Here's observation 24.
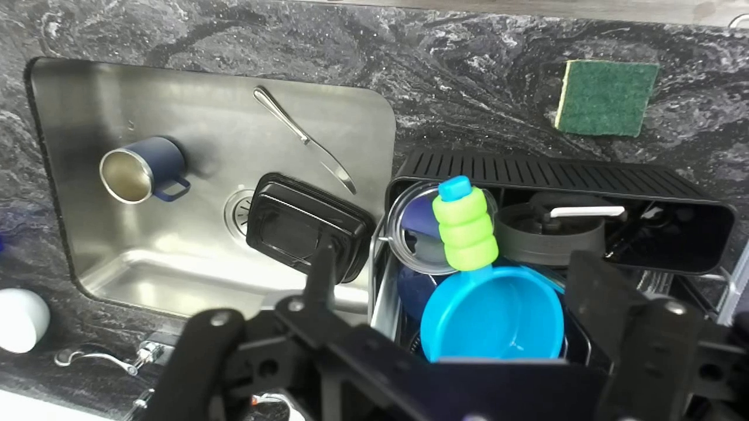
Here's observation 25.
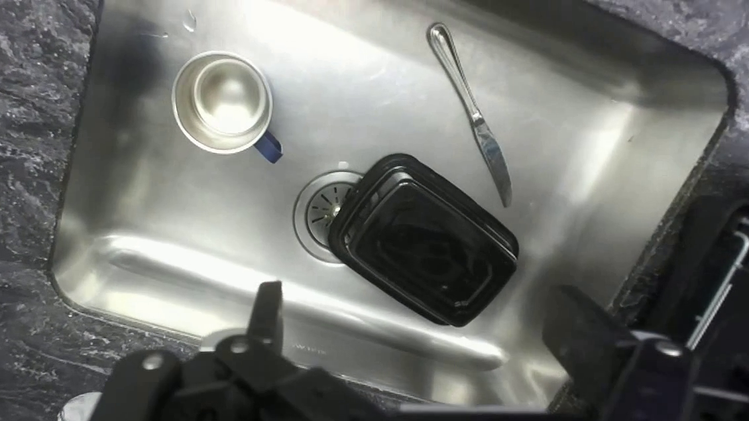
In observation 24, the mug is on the left.
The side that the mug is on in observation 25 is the left.
